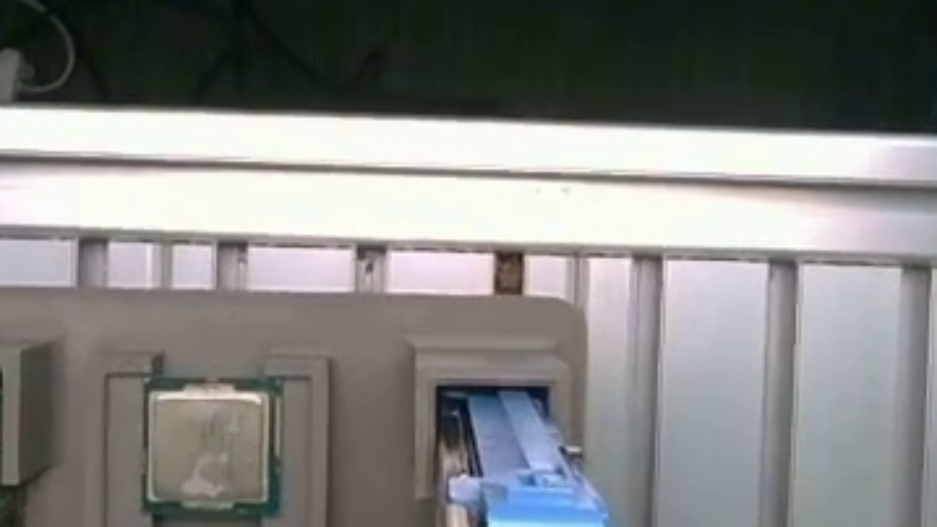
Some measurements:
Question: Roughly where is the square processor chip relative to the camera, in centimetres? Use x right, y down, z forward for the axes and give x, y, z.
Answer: (-6.6, 5.8, 27.7)

